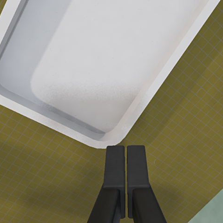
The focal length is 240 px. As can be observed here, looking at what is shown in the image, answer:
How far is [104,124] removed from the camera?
23.8cm

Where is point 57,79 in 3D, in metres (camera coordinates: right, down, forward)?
(-0.047, -0.028, 0.216)

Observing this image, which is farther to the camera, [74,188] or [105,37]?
[74,188]

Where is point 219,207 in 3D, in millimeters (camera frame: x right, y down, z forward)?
(273, 243, 600)

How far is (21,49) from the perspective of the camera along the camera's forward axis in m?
0.204

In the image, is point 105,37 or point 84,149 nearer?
point 105,37

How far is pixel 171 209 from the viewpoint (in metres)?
0.294

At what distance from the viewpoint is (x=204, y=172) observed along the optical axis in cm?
27.7

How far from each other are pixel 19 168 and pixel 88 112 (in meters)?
0.093

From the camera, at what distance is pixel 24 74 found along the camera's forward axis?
212 millimetres

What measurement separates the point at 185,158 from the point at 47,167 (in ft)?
0.491

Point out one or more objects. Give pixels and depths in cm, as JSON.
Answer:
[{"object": "tray", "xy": [87, 60], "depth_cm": 21.2}]

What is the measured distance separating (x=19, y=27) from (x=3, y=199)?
0.178 m

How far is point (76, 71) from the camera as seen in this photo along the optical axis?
21.5 centimetres

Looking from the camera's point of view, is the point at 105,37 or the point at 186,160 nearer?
the point at 105,37

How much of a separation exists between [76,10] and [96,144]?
4.60 inches

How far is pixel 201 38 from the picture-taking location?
8.53 inches

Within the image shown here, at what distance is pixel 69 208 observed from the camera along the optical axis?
0.278 metres
